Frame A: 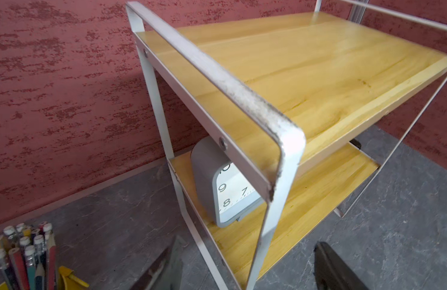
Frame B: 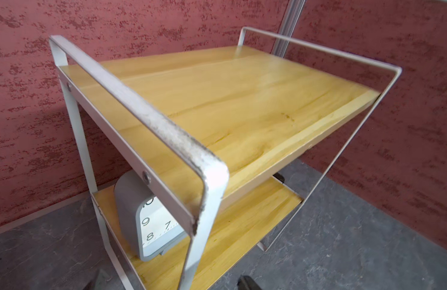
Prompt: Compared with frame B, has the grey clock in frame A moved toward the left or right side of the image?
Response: right

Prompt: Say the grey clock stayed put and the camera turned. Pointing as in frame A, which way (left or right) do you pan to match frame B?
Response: right

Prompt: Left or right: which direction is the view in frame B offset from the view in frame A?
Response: right

